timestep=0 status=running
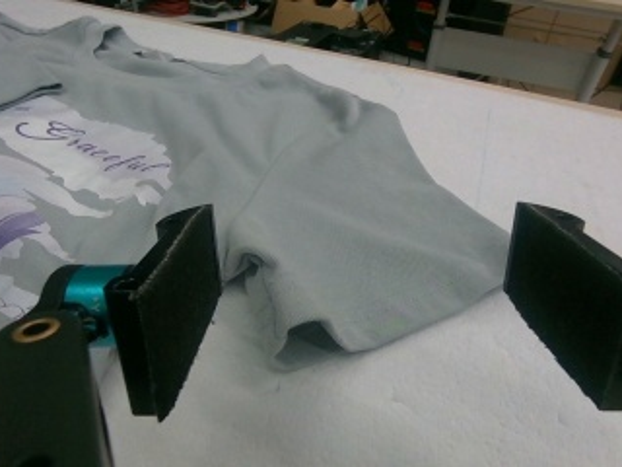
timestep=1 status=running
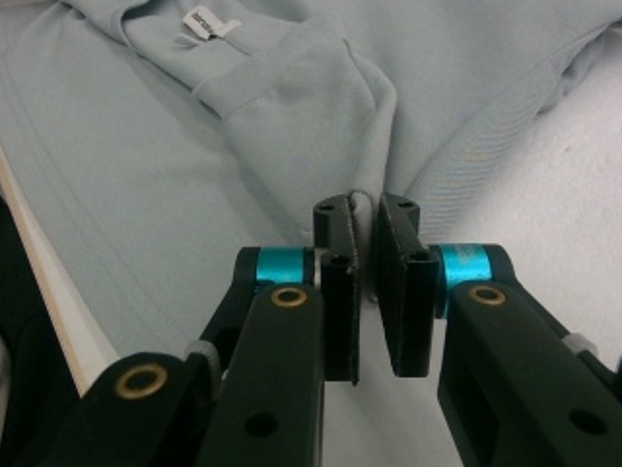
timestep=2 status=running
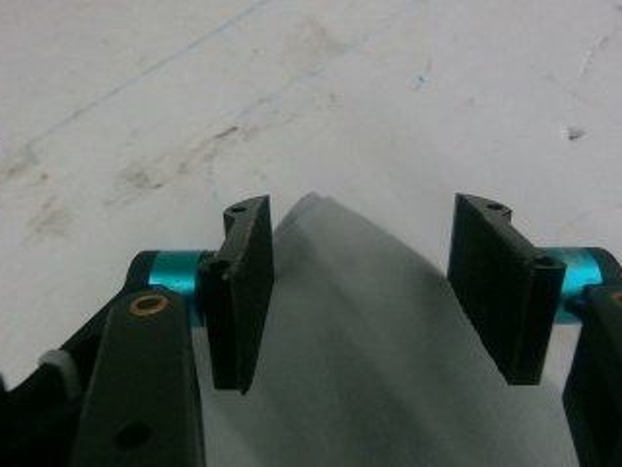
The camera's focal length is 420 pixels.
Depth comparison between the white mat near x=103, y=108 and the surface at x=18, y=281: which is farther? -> white mat near x=103, y=108
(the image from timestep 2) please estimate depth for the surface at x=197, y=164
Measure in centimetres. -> 16.4
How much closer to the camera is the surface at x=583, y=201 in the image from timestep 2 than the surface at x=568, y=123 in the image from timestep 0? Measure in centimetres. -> 18.9
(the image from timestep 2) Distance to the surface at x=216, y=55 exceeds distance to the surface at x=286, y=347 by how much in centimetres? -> 6.3
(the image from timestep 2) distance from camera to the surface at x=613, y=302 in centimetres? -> 6.9
